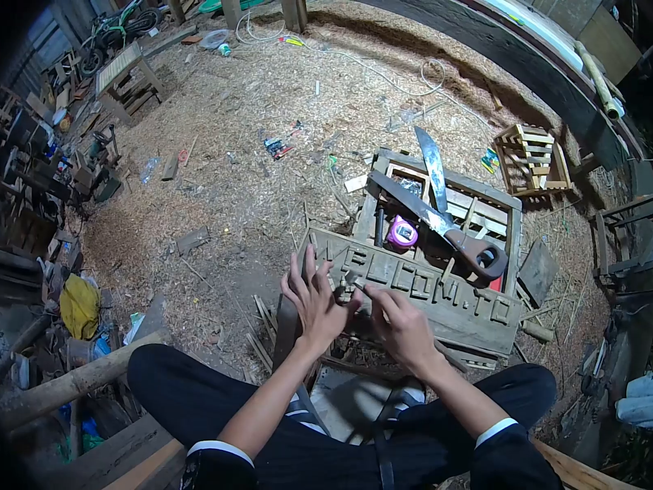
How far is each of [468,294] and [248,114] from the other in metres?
1.125

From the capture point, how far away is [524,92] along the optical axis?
89.6cm

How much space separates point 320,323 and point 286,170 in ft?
2.299

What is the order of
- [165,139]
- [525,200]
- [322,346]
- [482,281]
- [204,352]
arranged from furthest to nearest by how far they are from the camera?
[165,139] > [525,200] > [204,352] > [482,281] > [322,346]

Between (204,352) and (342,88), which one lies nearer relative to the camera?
(204,352)

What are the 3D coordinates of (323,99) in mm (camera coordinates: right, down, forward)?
(-25, -661, 1014)

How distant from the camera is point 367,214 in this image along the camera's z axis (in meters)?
0.504

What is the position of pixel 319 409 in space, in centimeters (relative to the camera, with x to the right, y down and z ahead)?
(-2.7, 42.4, 55.3)

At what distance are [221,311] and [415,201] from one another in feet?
2.439

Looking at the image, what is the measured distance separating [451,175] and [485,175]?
61.4cm

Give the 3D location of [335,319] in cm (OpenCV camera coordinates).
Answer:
(1.4, 12.6, 41.4)

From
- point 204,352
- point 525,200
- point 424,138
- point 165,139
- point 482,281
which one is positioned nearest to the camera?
point 482,281

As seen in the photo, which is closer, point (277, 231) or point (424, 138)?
point (424, 138)

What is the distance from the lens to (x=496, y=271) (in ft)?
1.348

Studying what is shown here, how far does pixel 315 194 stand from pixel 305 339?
2.065 feet

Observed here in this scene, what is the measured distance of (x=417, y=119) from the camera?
0.977 meters

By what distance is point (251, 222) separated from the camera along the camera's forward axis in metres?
0.911

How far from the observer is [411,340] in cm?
31.8

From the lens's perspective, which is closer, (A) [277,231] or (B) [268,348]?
(B) [268,348]

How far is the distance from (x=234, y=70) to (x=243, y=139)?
1.890 ft

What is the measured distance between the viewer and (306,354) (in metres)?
0.391

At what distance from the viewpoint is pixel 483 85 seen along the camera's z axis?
91.9 cm

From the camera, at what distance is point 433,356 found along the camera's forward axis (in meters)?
0.318
